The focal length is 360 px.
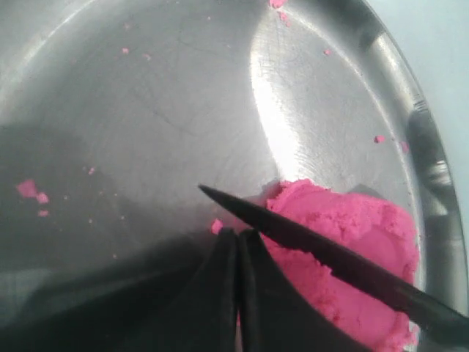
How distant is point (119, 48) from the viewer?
0.119 metres

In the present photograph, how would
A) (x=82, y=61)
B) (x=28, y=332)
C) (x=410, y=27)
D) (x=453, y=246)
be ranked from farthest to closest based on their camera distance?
1. (x=410, y=27)
2. (x=453, y=246)
3. (x=82, y=61)
4. (x=28, y=332)

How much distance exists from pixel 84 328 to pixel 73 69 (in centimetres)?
7.3

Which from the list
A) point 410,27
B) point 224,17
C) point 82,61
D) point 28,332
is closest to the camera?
point 28,332

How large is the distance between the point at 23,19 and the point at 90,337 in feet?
0.283

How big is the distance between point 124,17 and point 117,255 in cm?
7.7

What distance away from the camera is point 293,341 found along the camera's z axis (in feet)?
0.200

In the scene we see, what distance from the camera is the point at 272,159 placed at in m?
0.149

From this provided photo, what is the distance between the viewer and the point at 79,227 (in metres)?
0.100

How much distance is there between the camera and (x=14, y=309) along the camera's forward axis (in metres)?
0.088

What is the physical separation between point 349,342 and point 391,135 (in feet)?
0.555

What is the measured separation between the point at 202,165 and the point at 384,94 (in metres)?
0.132

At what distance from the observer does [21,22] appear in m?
0.097

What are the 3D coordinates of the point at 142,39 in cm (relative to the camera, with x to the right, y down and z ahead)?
(-3.1, -4.1, 12.4)

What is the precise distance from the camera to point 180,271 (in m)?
0.114

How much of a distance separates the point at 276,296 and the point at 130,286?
48 millimetres

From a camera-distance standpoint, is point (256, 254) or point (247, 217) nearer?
point (256, 254)

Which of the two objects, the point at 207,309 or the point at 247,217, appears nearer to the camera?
the point at 207,309

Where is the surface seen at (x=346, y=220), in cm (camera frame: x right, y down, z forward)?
(4.2, 2.2, 13.3)

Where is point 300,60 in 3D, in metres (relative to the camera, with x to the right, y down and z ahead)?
(0.032, -0.048, 0.176)

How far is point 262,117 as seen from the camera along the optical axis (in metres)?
0.151

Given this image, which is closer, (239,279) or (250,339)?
(250,339)

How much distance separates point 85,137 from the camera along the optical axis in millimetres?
106
